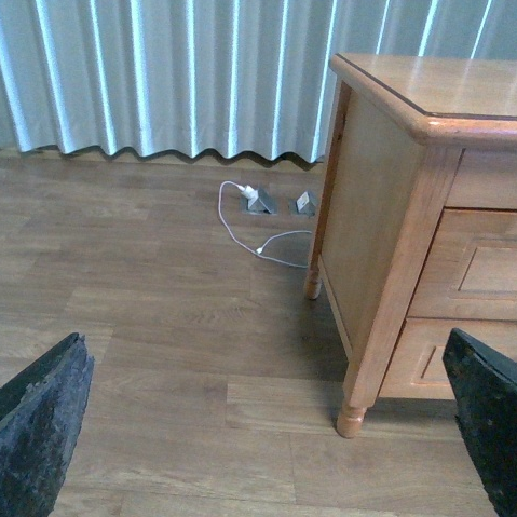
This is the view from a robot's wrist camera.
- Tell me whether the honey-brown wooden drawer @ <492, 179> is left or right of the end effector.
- Right.
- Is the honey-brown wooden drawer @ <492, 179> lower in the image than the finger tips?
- No.
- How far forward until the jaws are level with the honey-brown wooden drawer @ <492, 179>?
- 0.331 m.
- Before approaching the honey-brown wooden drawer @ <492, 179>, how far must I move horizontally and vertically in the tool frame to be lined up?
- Right 0.263 m, down 0.070 m.
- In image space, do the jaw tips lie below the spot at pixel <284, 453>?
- No.
